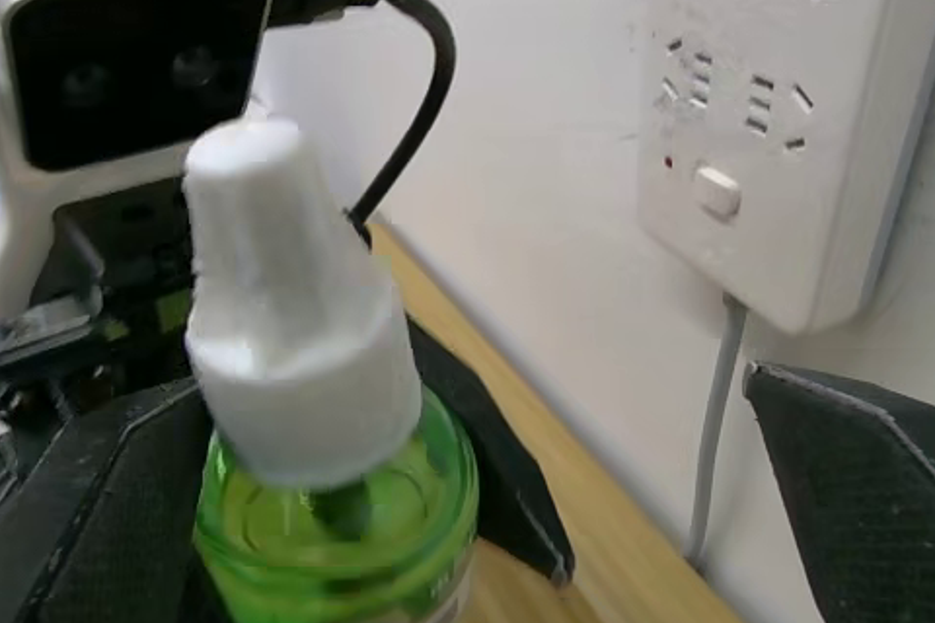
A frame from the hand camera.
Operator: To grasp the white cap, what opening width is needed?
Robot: 2.4 cm
